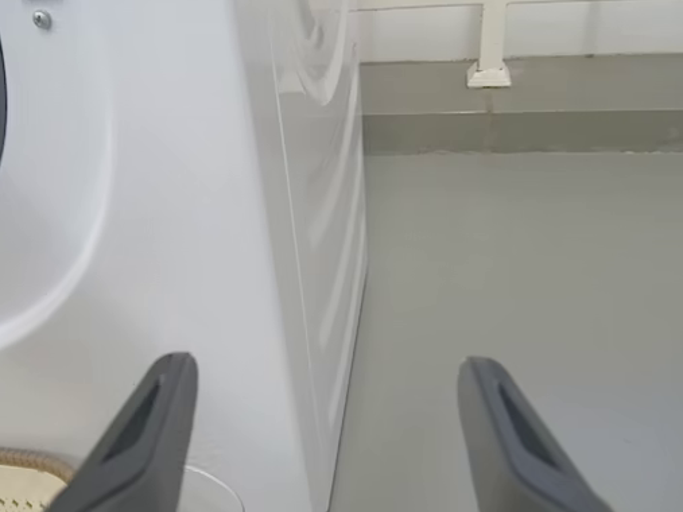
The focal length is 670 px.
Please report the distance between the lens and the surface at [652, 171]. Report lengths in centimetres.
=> It's roughly 96.4 centimetres from the lens.
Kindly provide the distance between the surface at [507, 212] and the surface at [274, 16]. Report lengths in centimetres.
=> Approximately 63.7 centimetres.
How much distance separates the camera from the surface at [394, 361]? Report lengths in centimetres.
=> About 70.1 centimetres from the camera.
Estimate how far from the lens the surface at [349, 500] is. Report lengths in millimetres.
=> About 569 millimetres.
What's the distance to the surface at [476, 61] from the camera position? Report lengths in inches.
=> Roughly 44.5 inches.
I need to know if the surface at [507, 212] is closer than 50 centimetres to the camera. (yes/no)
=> No
